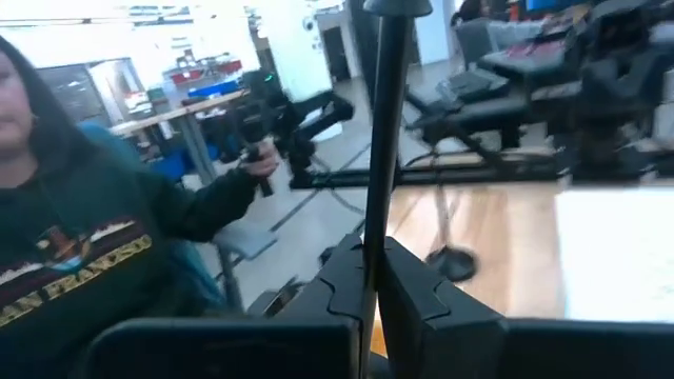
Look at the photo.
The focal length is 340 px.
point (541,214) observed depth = 50.2 cm
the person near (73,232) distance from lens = 50.3 cm
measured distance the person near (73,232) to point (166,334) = 60.1 cm
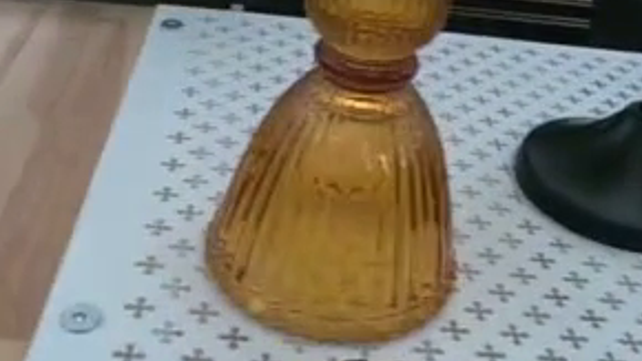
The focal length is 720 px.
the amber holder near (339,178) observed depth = 16.6 cm
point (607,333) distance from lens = 18.7 cm
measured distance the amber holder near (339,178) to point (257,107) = 10.2 cm
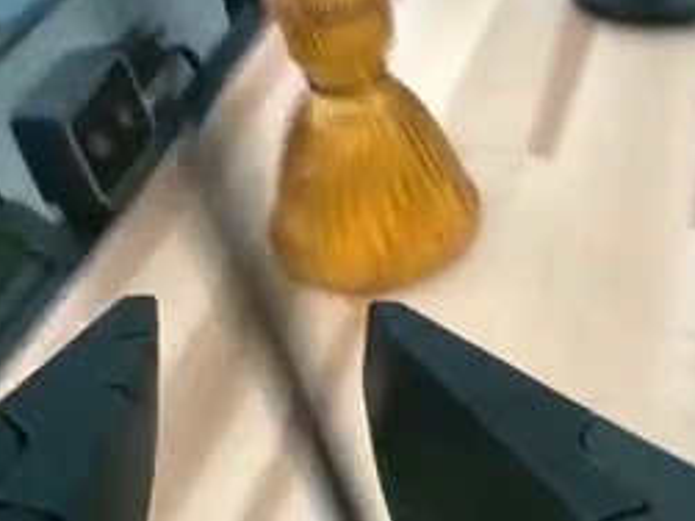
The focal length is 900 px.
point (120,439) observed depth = 7.6 cm
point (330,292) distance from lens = 28.4 cm
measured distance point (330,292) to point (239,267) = 3.4 cm
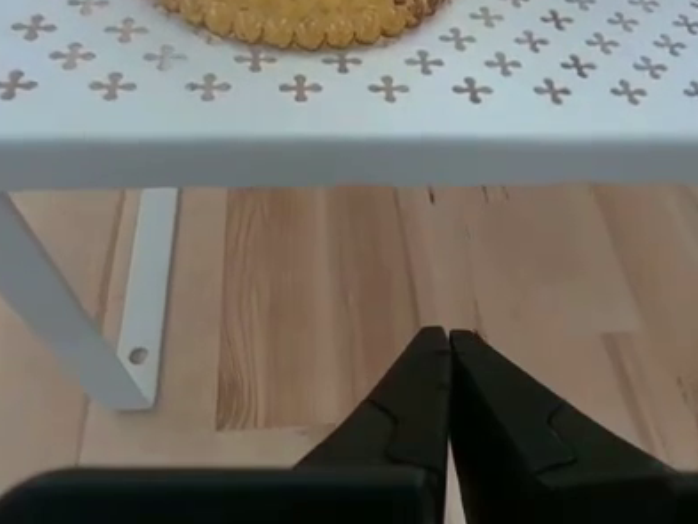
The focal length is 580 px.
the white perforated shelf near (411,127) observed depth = 10.0 cm
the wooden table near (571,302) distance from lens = 23.7 cm
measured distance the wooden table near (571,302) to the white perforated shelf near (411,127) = 16.5 cm
